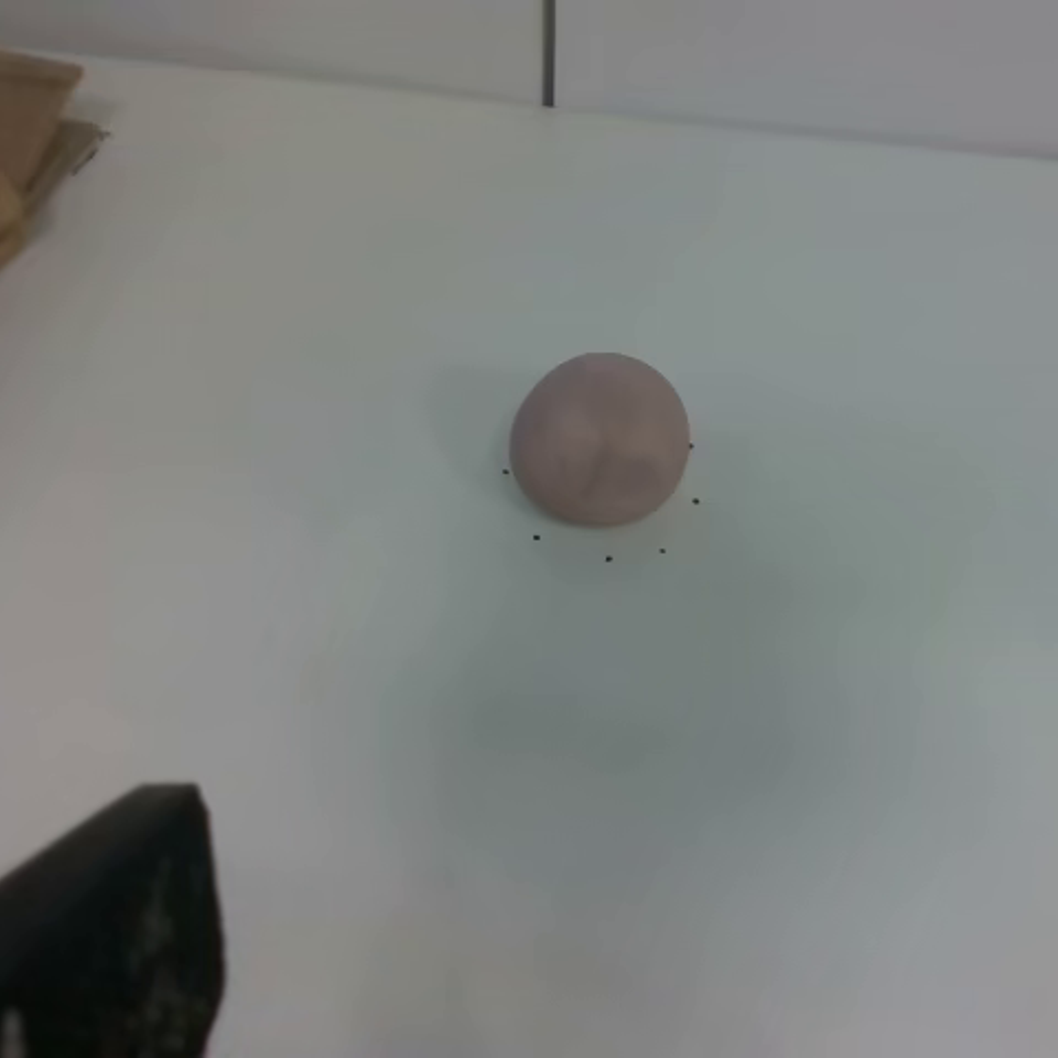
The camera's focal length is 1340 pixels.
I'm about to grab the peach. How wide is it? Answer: 6.7 cm
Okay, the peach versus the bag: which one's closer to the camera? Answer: the peach
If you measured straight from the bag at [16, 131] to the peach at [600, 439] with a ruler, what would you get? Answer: 30.4 cm
